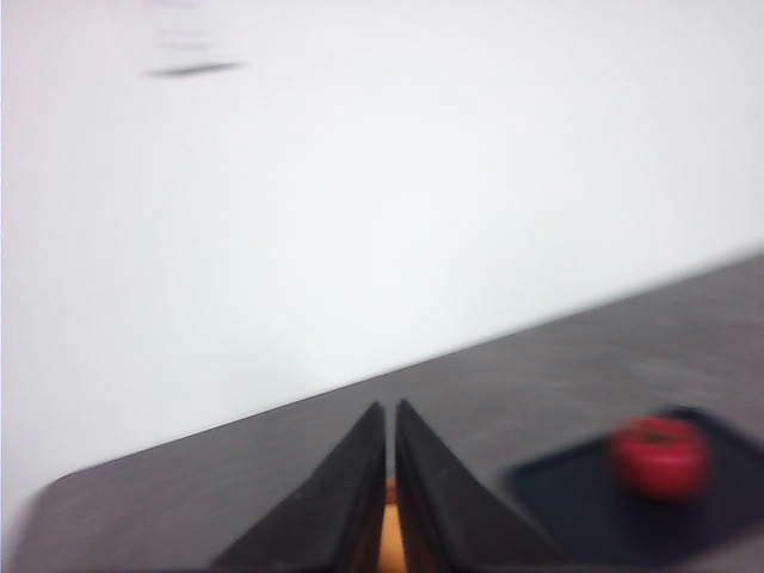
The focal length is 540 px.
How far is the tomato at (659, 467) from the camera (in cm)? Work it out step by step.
Physical size ~ 7.6 cm
Opposite edges: (659, 418), (659, 499)
Size in pixels = 499 - 418 = 81 px
Distance from the camera = focal length * physical size / size in pixels = 540 * 7.6 / 81 = 50.7 cm
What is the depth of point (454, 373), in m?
0.820
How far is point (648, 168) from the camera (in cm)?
89.2
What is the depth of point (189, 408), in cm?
74.5
